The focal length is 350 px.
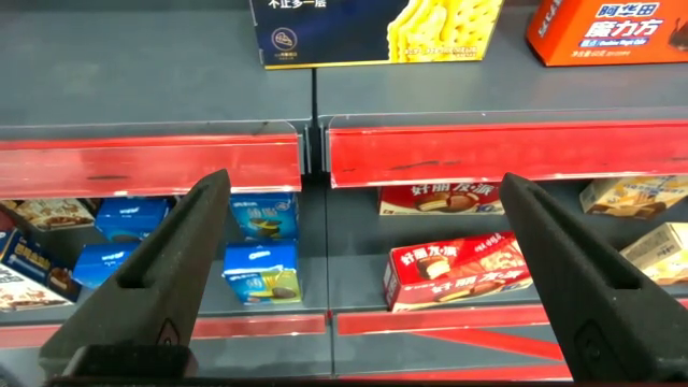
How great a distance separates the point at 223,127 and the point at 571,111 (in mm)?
221

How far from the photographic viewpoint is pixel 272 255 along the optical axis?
0.455 meters

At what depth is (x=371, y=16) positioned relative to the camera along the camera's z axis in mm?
221

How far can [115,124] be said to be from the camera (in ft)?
0.715

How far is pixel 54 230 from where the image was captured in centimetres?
60.6

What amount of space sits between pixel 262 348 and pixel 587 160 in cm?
51.5

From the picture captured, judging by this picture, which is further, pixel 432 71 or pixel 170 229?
pixel 432 71

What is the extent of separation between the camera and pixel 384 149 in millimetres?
221

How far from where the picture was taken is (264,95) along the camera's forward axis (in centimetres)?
23.3

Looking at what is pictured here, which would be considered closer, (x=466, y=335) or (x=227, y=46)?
(x=227, y=46)

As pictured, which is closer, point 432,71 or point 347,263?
point 432,71

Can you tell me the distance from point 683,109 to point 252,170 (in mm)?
279

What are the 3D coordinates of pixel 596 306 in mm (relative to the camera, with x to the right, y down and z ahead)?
(57, 26, 78)

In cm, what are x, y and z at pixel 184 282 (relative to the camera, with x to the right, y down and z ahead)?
(-3.9, 2.2, 8.6)

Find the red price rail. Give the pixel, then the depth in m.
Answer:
[484,151], 0.224 m

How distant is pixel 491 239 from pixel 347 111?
1.189 feet

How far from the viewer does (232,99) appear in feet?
0.758

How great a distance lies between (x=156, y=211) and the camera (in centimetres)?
50.1
